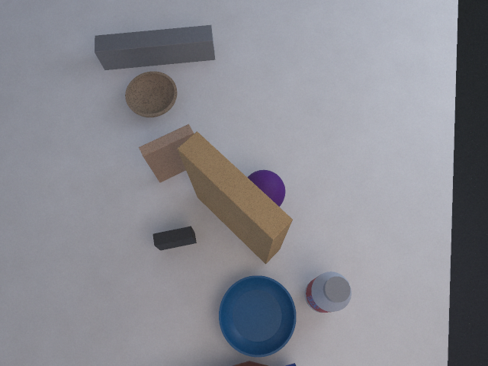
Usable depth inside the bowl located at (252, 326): 0.020 m
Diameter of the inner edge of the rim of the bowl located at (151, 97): 0.078 m
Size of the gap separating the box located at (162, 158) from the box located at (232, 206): 0.041 m
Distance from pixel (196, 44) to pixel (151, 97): 0.117 m
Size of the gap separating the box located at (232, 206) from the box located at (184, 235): 0.041 m
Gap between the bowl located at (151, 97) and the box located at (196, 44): 0.029 m
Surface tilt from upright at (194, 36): 90°
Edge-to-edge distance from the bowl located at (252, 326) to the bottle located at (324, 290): 0.020 m
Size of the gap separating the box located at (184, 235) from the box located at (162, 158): 0.090 m
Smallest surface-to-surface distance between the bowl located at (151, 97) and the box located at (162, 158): 0.083 m
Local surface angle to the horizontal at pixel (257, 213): 0°
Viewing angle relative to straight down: 19°
